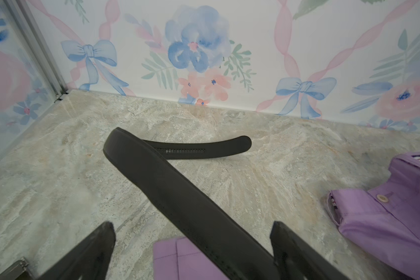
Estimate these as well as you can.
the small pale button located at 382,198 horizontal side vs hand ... right
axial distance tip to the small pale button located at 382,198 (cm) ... 14.5
